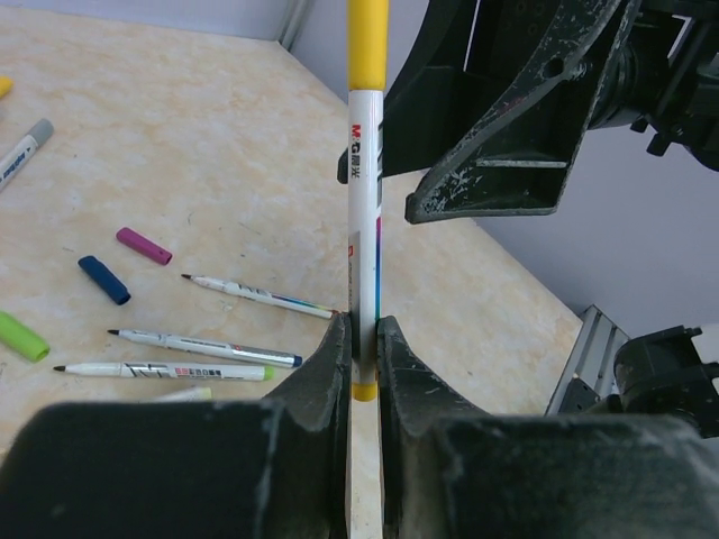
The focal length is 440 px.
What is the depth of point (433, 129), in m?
0.232
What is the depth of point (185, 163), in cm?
44.3
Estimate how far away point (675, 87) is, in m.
0.241
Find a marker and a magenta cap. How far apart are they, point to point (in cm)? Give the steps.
Marker: pixel (228, 350), depth: about 31.6 cm
Magenta cap: pixel (126, 235), depth: about 33.7 cm
Offset across the image: about 12.1 cm
Depth offset = 33.7 - 31.6 = 2.1 cm
Straight-line distance = sqrt(offset across the image^2 + depth offset^2) = sqrt(12.1^2 + 2.1^2) = 12.3 cm
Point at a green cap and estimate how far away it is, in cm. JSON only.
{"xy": [16, 336], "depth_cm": 25.2}
